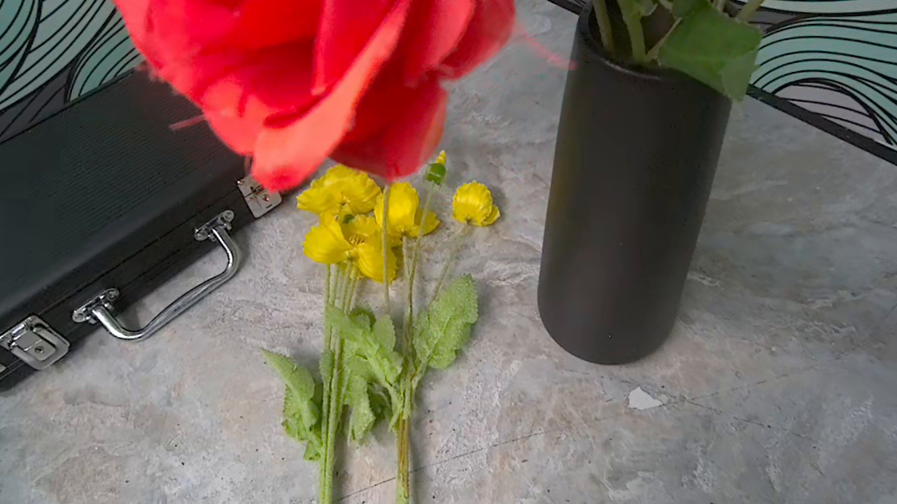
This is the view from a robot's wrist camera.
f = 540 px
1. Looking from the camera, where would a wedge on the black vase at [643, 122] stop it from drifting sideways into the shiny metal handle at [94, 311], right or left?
left
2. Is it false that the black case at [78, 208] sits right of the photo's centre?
yes
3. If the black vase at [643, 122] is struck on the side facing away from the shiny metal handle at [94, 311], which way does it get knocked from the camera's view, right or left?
left
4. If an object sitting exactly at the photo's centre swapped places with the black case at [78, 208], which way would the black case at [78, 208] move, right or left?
right
